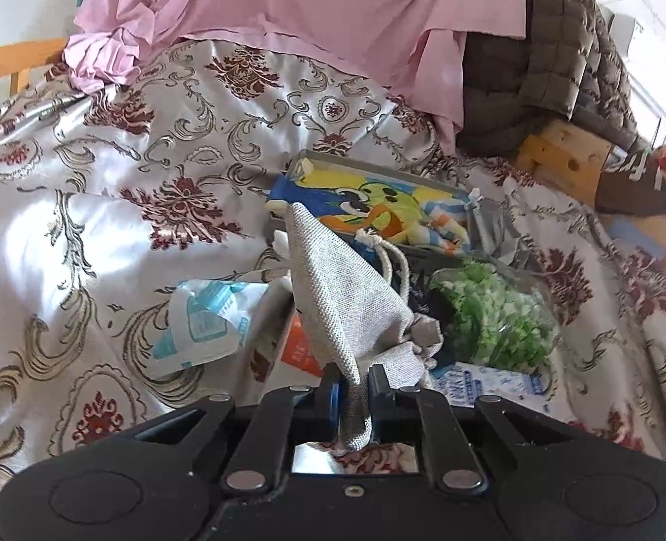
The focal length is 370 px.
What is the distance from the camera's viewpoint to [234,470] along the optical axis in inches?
2.39

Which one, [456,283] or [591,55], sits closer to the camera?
[456,283]

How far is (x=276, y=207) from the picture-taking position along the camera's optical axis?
400 millimetres

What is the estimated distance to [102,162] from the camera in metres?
0.340

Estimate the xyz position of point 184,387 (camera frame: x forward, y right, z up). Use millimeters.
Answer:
(216, -97, -74)

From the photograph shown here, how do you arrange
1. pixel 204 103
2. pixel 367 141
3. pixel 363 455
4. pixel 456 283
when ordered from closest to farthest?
1. pixel 363 455
2. pixel 456 283
3. pixel 204 103
4. pixel 367 141

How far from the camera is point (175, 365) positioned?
210 mm

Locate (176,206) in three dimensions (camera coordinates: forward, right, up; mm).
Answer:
(392, -179, 75)

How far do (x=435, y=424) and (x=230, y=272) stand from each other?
28.5 centimetres

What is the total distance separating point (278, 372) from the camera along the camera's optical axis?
0.210 meters

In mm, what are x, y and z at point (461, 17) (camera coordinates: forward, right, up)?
(725, 310, 641)

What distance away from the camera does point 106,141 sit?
38.7 centimetres

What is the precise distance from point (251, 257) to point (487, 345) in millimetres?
240

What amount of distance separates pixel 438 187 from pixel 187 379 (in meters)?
0.544

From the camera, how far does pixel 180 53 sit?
644 millimetres

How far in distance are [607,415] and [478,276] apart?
196 millimetres

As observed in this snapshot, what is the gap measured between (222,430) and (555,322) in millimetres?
373

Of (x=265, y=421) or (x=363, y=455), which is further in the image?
(x=363, y=455)

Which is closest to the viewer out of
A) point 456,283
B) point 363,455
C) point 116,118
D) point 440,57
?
point 363,455

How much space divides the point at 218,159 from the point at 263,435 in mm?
498

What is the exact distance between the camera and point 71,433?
15.0cm

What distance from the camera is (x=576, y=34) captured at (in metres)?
0.586
